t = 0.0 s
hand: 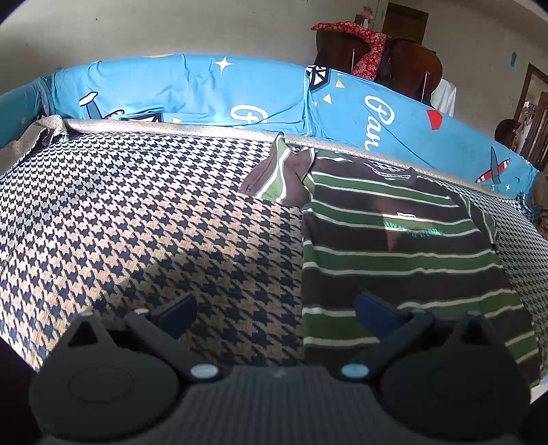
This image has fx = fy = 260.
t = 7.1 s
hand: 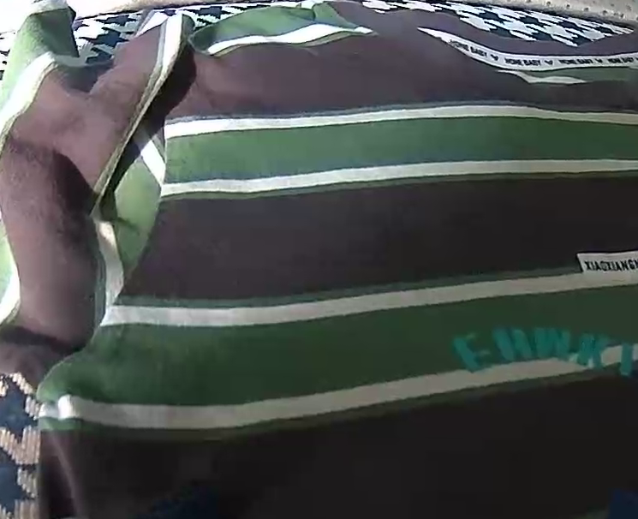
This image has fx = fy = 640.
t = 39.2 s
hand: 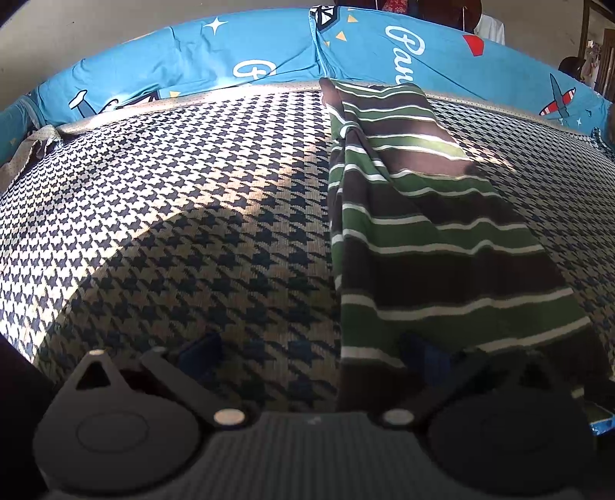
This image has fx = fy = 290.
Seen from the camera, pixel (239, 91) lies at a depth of 42.2 centimeters.
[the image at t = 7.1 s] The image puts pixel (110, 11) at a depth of 31.2 centimeters.
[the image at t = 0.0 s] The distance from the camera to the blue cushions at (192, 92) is 45.1 centimeters.
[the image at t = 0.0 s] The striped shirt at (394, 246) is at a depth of 30.8 centimeters.
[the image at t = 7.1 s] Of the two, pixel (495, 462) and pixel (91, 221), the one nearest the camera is pixel (495, 462).
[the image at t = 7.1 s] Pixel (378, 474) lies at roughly 14.9 centimeters from the camera.
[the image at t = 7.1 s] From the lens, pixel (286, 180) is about 21.5 centimeters away.
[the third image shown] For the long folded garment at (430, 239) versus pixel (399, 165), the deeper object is pixel (399, 165).
